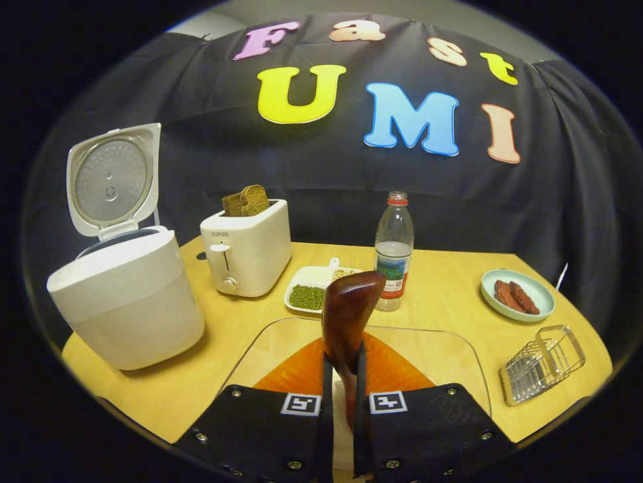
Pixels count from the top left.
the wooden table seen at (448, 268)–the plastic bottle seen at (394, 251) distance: 288 millimeters
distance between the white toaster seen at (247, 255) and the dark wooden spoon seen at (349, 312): 293 millimeters
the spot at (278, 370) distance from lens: 91 millimeters
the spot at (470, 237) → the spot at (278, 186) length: 740 millimeters
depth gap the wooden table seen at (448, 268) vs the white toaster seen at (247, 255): 138 millimeters
